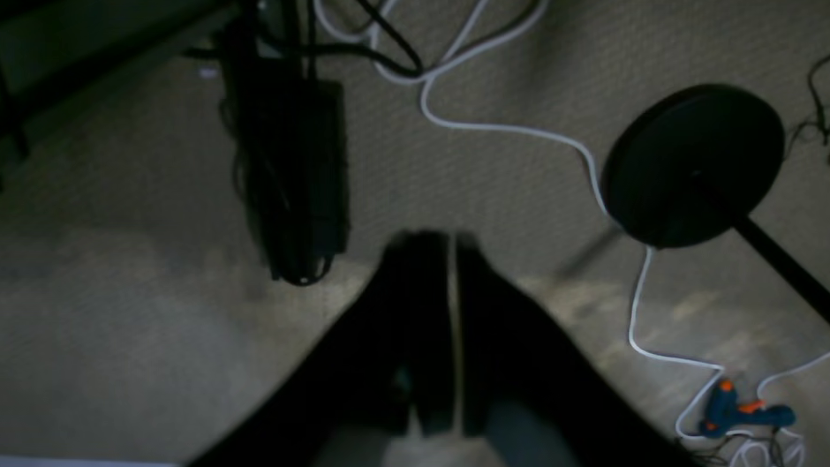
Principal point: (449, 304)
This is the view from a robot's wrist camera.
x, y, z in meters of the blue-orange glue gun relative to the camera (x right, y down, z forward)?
(0.544, 0.216, 0.941)

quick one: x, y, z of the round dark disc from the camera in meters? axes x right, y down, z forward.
(0.306, -0.200, 0.569)

